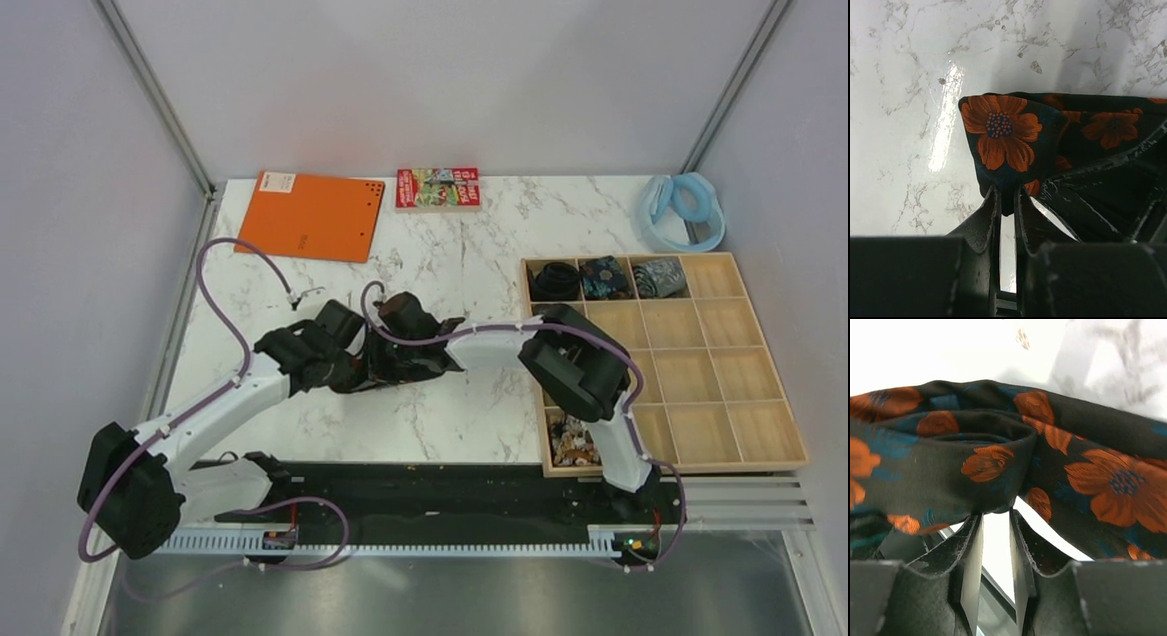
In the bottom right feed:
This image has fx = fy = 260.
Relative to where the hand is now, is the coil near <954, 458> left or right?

left

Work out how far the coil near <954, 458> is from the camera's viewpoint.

0.104 m

